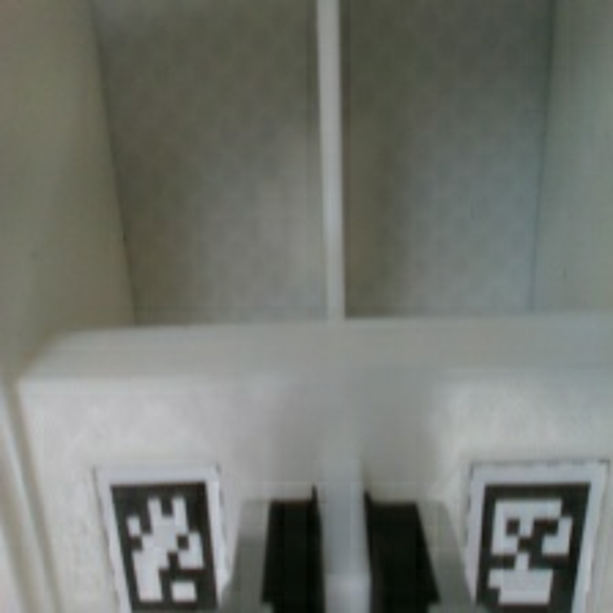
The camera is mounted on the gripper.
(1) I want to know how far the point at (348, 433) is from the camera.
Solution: The distance between the lens and the point at (348, 433) is 2.8 in.
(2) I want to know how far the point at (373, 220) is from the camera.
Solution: The distance between the lens and the point at (373, 220) is 5.1 in.
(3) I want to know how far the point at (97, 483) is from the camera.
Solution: The distance between the lens and the point at (97, 483) is 2.9 in.
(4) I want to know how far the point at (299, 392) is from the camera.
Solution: The distance between the lens and the point at (299, 392) is 2.7 in.
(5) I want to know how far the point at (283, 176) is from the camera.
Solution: The distance between the lens and the point at (283, 176) is 5.0 in.
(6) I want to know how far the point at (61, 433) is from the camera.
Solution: The distance between the lens and the point at (61, 433) is 2.8 in.
